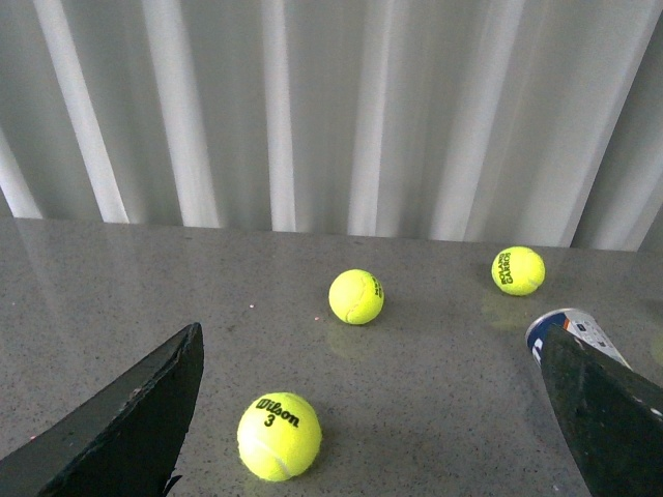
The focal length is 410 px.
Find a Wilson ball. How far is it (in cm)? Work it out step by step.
Location: (278, 436)
Edges: (236, 437), (322, 437)
Apparent span = 322 - 236 = 86 px
Real span ~ 6.9 cm
Depth = focal length * real span / apparent span = 410 * 6.9 / 86 = 32.9 cm
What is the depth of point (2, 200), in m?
0.70
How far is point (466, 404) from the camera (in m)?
0.42
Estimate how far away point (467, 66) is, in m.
0.58
